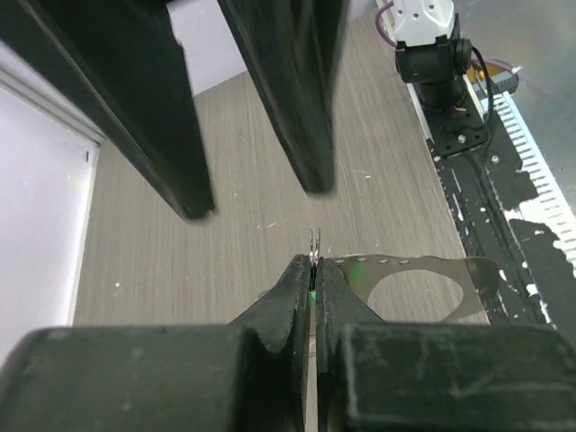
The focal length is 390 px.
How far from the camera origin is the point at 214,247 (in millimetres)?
674

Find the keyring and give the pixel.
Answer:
(315, 242)

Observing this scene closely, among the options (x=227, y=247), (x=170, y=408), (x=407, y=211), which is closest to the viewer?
(x=170, y=408)

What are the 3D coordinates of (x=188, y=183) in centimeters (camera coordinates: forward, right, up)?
(12.2, -3.0, 1.0)

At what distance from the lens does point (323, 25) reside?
11.2 centimetres

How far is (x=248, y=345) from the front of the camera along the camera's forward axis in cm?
3.9

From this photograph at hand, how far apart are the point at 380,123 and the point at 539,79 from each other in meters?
0.231

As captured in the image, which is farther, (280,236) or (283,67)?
(280,236)

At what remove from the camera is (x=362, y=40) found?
2.337 feet

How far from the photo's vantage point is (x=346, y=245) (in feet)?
1.831

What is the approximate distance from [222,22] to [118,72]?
747 mm

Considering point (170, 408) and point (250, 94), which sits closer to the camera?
point (170, 408)

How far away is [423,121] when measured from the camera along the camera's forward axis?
22.53 inches

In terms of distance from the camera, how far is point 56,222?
84.0cm

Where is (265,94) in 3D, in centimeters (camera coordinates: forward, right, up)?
(9.2, -0.5, 2.9)

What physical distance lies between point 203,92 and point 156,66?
799 mm

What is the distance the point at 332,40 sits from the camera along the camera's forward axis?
0.375 ft

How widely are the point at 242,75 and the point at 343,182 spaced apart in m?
0.382
